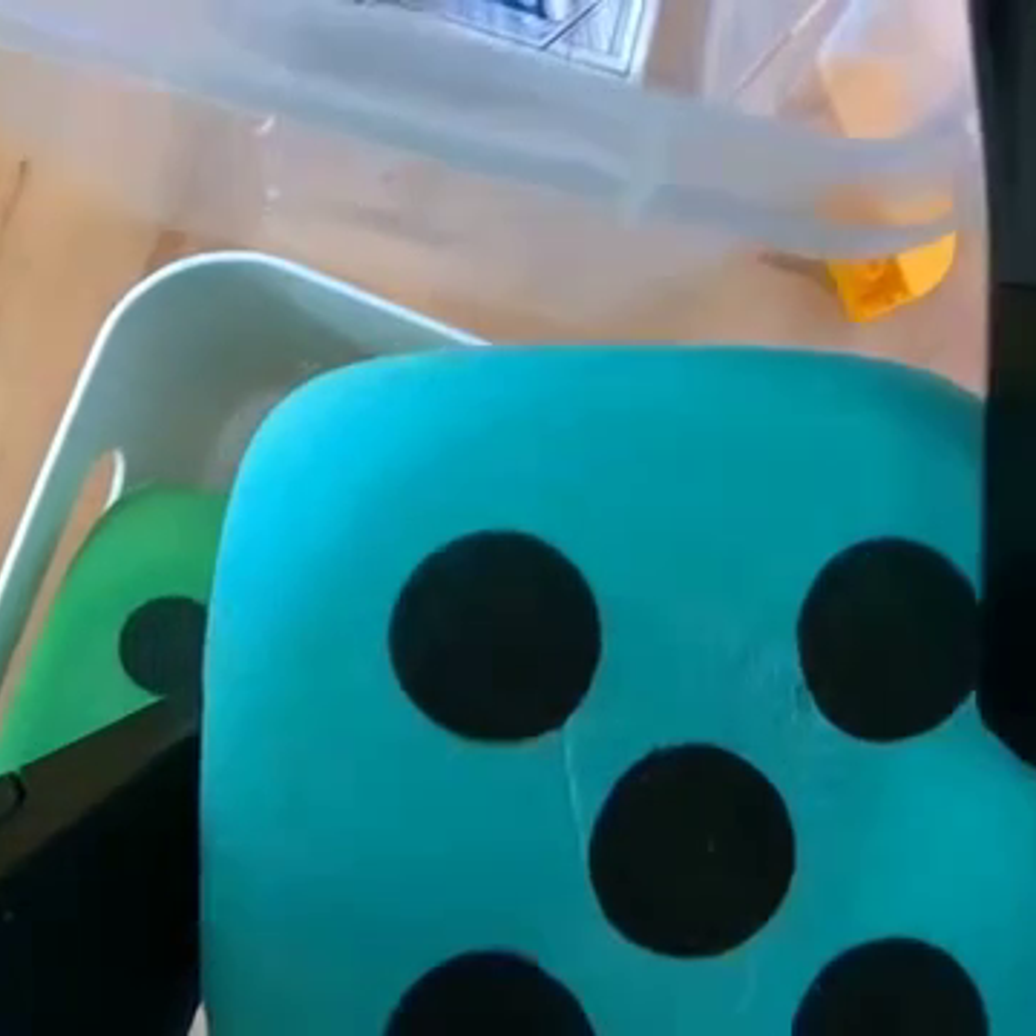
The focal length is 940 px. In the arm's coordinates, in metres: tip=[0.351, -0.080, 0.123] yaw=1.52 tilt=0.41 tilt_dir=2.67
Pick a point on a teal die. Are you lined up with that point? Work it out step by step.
Teal die: at (669, 752)
Where the gripper would land: (632, 688)
Offset right in the image: about -0.006 m, after correcting for the viewing angle (in raw pixels, the point is right of the landing spot)
Offset up in the image: about 0.000 m
Image right, in the arm's axes = (cos(yaw), sin(yaw)) = (cos(1.52), sin(1.52)) = (0.051, 0.999)
Image up, in the arm's axes = (-sin(yaw), cos(yaw)) = (-0.999, 0.051)
Move = offset right * image right + offset up * image up = -0.006 * (0.051, 0.999) + 0.000 * (-0.999, 0.051) = (0.000, -0.006) m
Target = tip + move = (0.351, -0.080) + (0.000, -0.006) = (0.351, -0.086) m
Length of the move = sqrt(0.000^2 + (-0.006)^2) = 0.006 m
Lined up (within 0.02 m)? 0.006 < 0.02, so yes
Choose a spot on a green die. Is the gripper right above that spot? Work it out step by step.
Green die: at (125, 648)
Where the gripper would land: (632, 688)
Offset right in the image: about -0.071 m
Offset up in the image: about -0.001 m
Image right, in the arm's axes = (cos(yaw), sin(yaw)) = (cos(1.52), sin(1.52)) = (0.051, 0.999)
Image up, in the arm's axes = (-sin(yaw), cos(yaw)) = (-0.999, 0.051)
Move = offset right * image right + offset up * image up = -0.071 * (0.051, 0.999) + (-0.001) * (-0.999, 0.051) = (-0.003, -0.071) m
Target = tip + move = (0.351, -0.080) + (-0.003, -0.071) = (0.348, -0.151) m
Length of the move = sqrt((-0.003)^2 + (-0.071)^2) = 0.071 m
Lined up (within 0.02 m)? 0.071 >= 0.02, so no
